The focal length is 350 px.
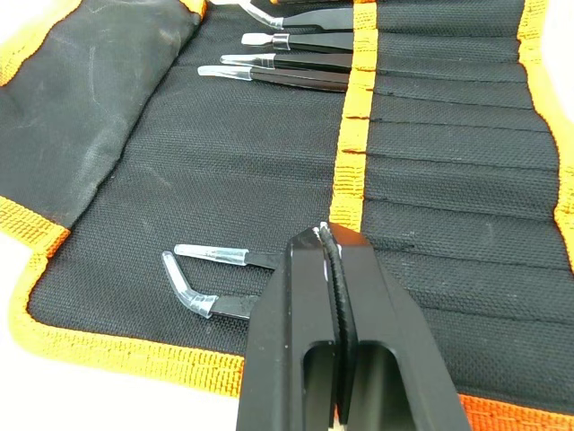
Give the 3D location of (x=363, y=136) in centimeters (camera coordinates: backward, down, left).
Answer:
(-12.5, -2.7, -2.7)

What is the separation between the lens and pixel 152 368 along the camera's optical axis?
0.302ft

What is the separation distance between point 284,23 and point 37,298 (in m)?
0.15

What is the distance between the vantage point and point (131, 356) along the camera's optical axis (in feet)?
0.31

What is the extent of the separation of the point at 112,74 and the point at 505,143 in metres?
0.15

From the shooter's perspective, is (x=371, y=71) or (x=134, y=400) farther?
(x=371, y=71)

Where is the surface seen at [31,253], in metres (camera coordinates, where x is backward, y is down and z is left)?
(-0.114, 0.013, 0.083)

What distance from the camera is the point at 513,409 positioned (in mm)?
80

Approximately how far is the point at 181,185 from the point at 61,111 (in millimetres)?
62

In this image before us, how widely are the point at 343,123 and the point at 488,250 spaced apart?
0.06 m

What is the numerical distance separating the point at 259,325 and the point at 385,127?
89 millimetres

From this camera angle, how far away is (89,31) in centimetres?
14.9

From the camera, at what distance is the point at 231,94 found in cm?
14.5

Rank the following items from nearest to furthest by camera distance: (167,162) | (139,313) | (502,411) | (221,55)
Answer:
(502,411), (139,313), (167,162), (221,55)

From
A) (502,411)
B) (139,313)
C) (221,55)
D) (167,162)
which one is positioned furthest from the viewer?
(221,55)

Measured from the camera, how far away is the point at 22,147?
0.13 m

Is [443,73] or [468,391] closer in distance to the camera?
[468,391]

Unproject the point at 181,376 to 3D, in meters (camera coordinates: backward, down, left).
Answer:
(-0.090, 0.042, 0.027)

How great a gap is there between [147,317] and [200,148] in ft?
0.20

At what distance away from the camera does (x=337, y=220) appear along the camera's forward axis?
11.0 cm

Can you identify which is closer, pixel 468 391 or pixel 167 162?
pixel 468 391

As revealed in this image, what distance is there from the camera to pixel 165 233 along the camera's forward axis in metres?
0.11

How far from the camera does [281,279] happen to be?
0.248ft
